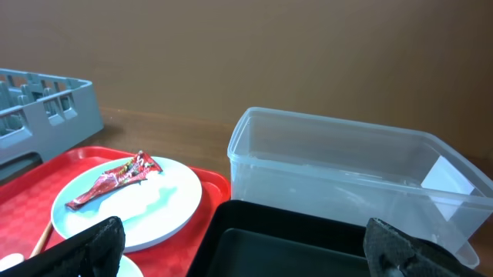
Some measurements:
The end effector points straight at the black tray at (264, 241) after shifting 1.0 inches right and 7.0 inches down.
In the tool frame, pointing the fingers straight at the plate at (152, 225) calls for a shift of 4.6 inches left and 6.3 inches down.
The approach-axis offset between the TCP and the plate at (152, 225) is 6.5 inches.
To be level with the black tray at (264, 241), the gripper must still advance 6.3 inches.
